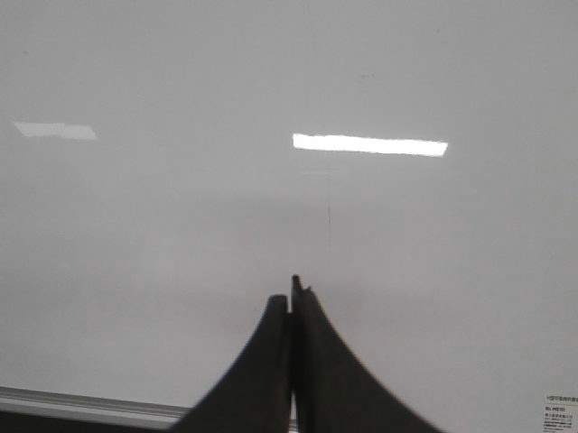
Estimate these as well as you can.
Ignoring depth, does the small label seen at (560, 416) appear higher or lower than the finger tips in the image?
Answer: lower
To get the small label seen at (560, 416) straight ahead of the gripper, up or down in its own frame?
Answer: down
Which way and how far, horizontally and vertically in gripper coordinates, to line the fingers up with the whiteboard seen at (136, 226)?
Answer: left by 4.5 inches; down by 2.3 inches
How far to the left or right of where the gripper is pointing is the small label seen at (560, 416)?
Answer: right by 7.4 inches
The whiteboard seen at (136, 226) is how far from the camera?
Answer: 12.9 inches
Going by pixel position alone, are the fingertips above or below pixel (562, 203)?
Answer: below
